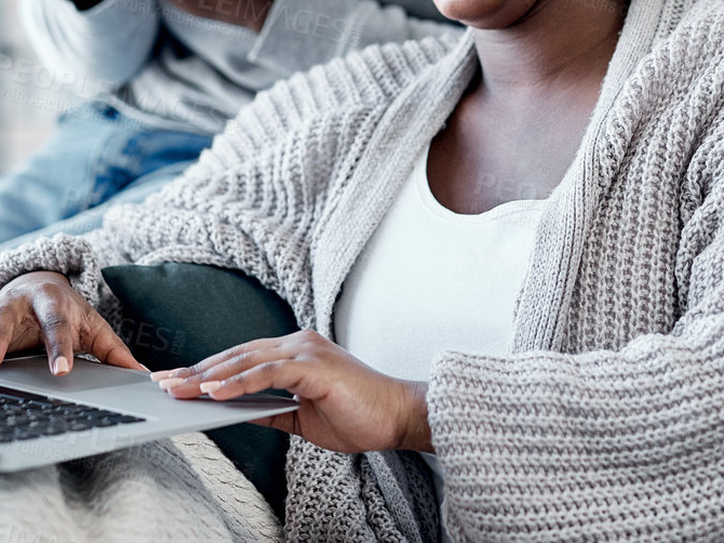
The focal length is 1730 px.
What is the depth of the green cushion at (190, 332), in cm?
132.5
